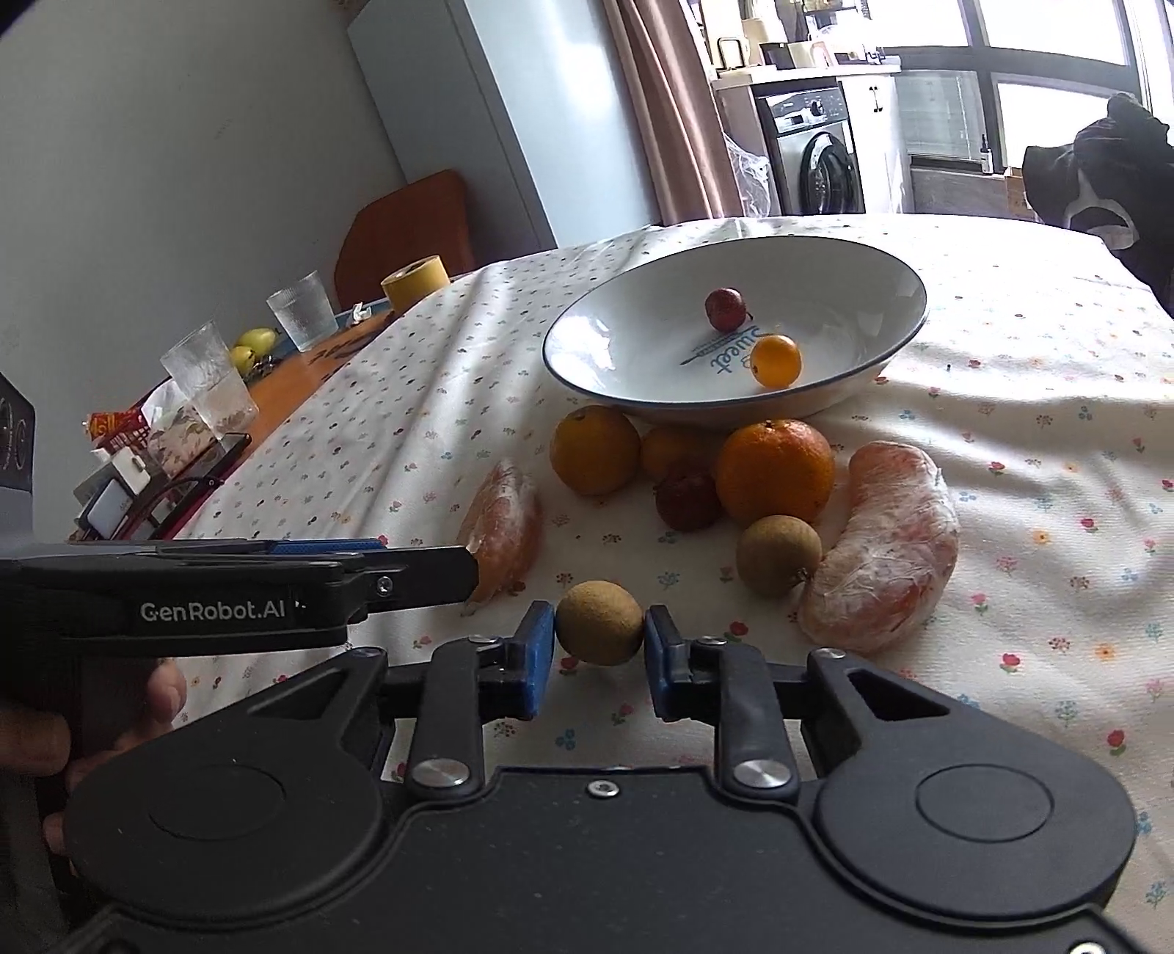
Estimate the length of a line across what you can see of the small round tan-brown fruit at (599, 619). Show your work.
Physical size: about 2.2 cm
Edges: (599, 580), (599, 665)
Size in the image = 665 - 580 = 85 px
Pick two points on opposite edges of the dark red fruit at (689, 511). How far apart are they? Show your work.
Physical size: about 2.1 cm
Edges: (679, 476), (696, 531)
Size in the image = sqrt((696 - 679)^2 + (531 - 476)^2) = 58 px
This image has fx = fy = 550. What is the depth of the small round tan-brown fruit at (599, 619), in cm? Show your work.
Distance = focal length * physical size / size in the image = 550 * 2.2 / 85 = 14.2 cm
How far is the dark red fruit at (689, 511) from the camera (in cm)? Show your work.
Distance = focal length * physical size / size in the image = 550 * 2.1 / 58 = 19.9 cm
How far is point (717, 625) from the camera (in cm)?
16.8
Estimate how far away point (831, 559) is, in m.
0.16
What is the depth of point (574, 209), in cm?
105.4
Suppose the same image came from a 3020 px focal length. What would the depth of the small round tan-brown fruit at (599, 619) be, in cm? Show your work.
Distance = focal length * physical size / size in the image = 3020 * 2.2 / 85 = 78.2 cm
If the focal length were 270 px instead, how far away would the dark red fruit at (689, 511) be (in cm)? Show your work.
Distance = focal length * physical size / size in the image = 270 * 2.1 / 58 = 9.8 cm
